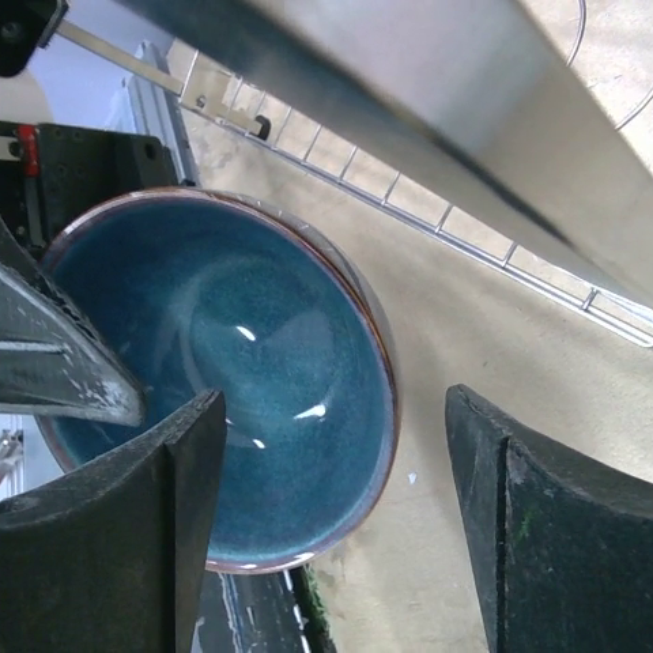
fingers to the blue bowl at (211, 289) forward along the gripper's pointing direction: 0.057m.
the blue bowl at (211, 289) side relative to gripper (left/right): Left.
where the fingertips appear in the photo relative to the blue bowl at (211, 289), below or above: Below.
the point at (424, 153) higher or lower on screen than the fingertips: Higher.
